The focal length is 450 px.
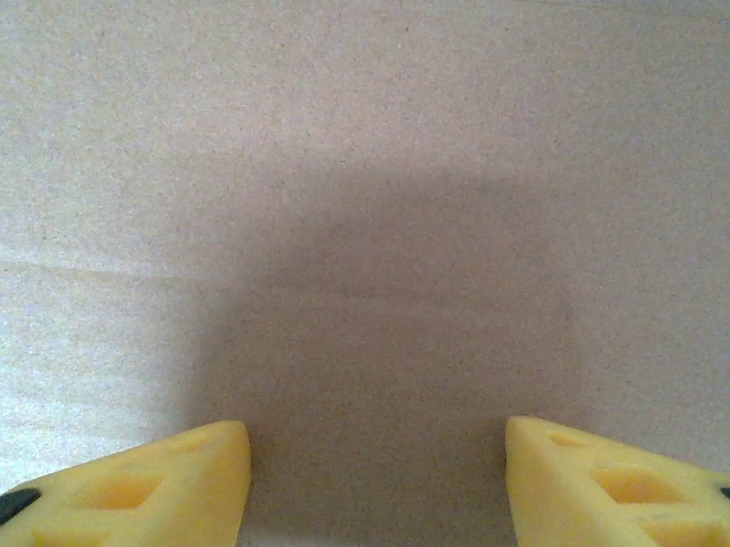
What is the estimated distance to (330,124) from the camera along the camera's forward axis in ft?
0.323

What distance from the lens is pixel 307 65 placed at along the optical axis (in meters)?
0.099

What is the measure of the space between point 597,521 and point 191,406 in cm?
7.8

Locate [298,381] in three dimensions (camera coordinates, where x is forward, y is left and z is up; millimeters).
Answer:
(96, 14, -22)

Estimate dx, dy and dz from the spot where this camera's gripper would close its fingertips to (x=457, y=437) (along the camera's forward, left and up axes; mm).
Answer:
(2, -18, 1)

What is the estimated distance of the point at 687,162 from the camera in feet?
0.319

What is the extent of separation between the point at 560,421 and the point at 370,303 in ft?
0.156

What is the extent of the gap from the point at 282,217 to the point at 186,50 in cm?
4.3

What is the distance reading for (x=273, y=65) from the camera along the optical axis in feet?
0.325

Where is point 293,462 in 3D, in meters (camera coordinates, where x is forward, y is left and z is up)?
(0.095, 0.015, -0.039)

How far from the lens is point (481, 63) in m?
0.099

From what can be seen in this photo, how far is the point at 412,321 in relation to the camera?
0.096 meters

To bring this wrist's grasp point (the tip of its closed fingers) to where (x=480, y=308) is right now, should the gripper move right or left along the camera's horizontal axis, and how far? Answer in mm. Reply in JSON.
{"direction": "right", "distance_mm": 23}

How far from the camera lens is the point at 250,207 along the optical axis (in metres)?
0.098

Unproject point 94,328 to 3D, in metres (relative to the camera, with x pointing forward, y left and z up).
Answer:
(0.097, 0.059, -0.011)

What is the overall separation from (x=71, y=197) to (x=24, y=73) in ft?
0.099

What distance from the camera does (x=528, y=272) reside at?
0.097 m

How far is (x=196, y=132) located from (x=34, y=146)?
0.036m

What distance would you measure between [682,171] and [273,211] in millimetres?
90

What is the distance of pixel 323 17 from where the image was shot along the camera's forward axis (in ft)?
0.326

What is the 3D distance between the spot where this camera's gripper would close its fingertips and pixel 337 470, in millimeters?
10
